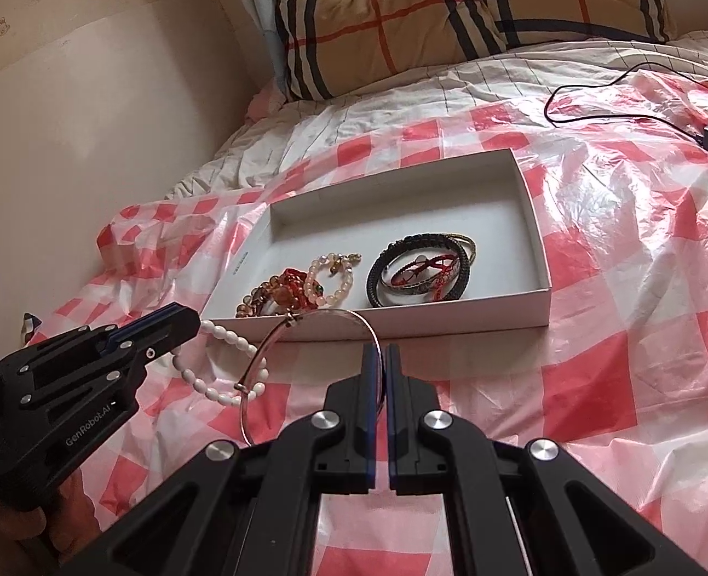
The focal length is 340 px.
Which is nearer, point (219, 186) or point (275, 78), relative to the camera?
point (219, 186)

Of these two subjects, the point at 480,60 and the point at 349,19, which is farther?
the point at 349,19

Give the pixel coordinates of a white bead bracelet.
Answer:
[214,371]

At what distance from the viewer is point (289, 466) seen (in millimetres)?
65

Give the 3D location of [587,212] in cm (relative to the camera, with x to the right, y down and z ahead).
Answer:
(18.6, -5.9, 21.7)

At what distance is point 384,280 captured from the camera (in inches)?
10.94

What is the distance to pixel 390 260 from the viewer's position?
0.28 m

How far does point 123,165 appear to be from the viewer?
0.71 metres

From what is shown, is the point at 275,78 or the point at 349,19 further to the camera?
the point at 275,78

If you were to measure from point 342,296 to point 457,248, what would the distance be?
0.10 m

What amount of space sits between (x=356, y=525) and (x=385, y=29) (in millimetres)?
977

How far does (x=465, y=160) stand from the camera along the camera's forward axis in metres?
0.30

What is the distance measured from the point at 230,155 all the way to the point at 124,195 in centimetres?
32.7

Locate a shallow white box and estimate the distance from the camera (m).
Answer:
[535,233], 0.213 m

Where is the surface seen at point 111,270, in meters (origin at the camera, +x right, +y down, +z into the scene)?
(-0.517, -0.030, 0.578)

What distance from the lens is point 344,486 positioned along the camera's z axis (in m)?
0.07

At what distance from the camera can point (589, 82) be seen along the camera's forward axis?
15.93 inches

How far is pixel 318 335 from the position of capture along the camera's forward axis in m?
0.25

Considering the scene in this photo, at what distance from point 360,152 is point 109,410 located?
19.88 inches

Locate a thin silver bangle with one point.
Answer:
(302, 343)
